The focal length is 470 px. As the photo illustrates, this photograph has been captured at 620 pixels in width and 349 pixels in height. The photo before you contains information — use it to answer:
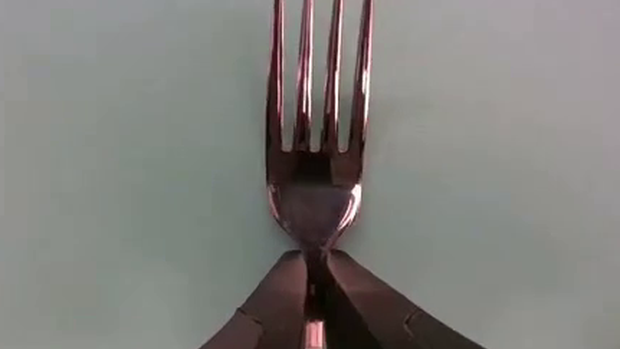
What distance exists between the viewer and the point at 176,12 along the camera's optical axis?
0.10 metres

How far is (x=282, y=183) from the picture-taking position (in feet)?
0.35

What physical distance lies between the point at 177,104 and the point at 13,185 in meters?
0.04

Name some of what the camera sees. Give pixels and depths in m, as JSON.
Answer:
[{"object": "green desk", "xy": [36, 155], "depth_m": 0.105}]

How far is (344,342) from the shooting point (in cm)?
8.3

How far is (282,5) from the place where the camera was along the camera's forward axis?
4.00 inches

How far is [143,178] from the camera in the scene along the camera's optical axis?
0.11 meters

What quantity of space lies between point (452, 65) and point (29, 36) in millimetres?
93

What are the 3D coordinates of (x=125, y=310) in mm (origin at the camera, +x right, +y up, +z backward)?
(-46, -34, -113)

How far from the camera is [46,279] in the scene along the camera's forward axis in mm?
111

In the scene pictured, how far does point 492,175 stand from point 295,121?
4.6 cm

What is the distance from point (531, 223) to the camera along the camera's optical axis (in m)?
0.11

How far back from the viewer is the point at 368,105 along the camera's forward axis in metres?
0.10

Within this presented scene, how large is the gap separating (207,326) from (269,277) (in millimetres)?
37

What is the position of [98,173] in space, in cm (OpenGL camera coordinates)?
(-4.9, 0.0, -10.6)
